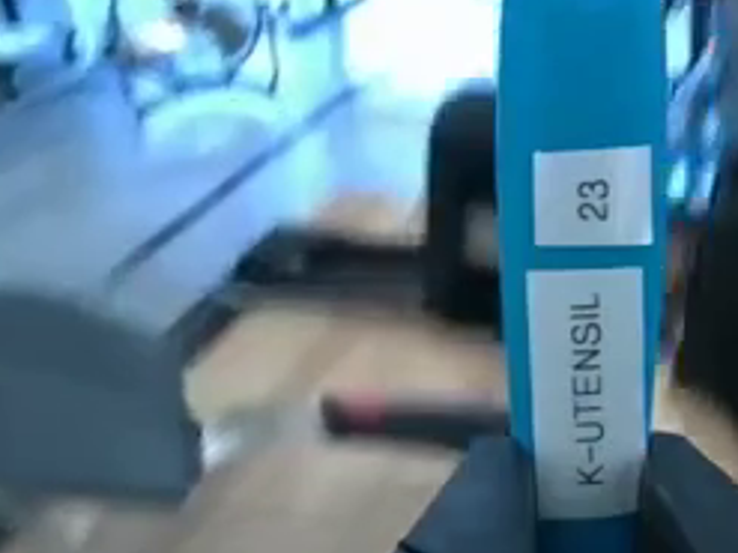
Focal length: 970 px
What's nearer the camera in this picture, the blue spoon at (581, 216) or the surface at (112, 46)?
=> the blue spoon at (581, 216)
What's nearer the camera in this picture, the surface at (234, 324) or the surface at (55, 70)?
=> the surface at (234, 324)
What's nearer the camera in this picture, the surface at (363, 22) or the surface at (691, 485)?
=> the surface at (691, 485)
